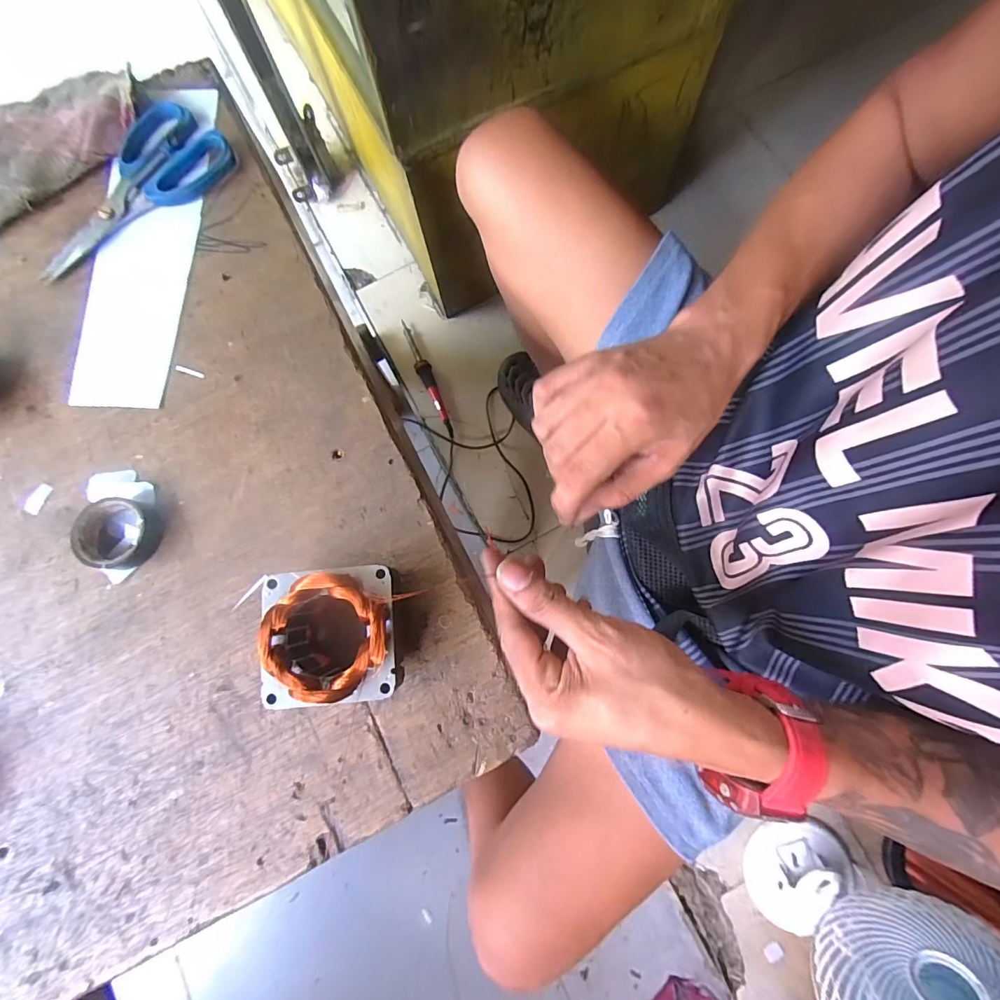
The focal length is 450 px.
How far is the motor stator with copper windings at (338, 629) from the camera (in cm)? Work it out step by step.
Opposite edges: (328, 571), (328, 705)
True span across the view ≈ 7.9 cm
Apparent span = 705 − 571 = 134 px
Depth = focal length × true span / apparent span = 450 × 7.9 / 134 = 26.5 cm
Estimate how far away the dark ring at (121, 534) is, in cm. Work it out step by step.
Opposite edges: (70, 533), (163, 533)
True span across the view ≈ 6.2 cm
Apparent span = 163 − 70 = 93 px
Depth = focal length × true span / apparent span = 450 × 6.2 / 93 = 30.0 cm
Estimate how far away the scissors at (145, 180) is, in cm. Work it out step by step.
Opposite edges: (48, 282), (205, 126)
True span across the view ≈ 17.7 cm
Apparent span = √((205 − 48)² + (282 − 126)²) = 221 px
Depth = focal length × true span / apparent span = 450 × 17.7 / 221 = 36.0 cm
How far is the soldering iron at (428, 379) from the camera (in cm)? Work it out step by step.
Opposite edges: (403, 330), (453, 428)
True span across the view ≈ 20.4 cm
Apparent span = √((453 − 403)² + (428 − 330)²) = 110 px
Depth = focal length × true span / apparent span = 450 × 20.4 / 110 = 83.5 cm
